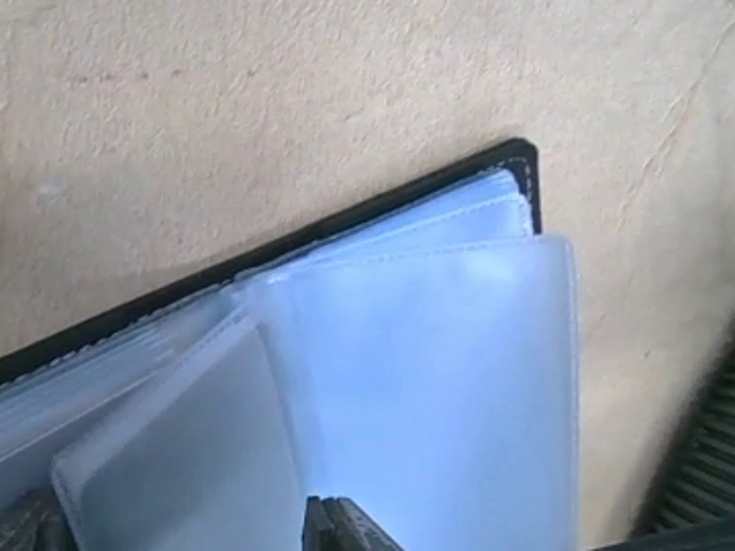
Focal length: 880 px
What distance separates the spot at [64, 45] from the camera? Reply in plain English.
Looks like 13.8 cm.

What's farther from the viewpoint: the spot at [43, 407] or the spot at [660, 96]? Reply in plain English.
My answer is the spot at [660, 96].

What is the true 3D distance from the spot at [50, 154] to the spot at [427, 39]? Reply in plain English.
It's about 8.2 cm.

In three-dimensional space, how far apart are the spot at [203, 409] and the spot at [431, 366]? Reply in plain English.
About 5.8 cm, straight-line.

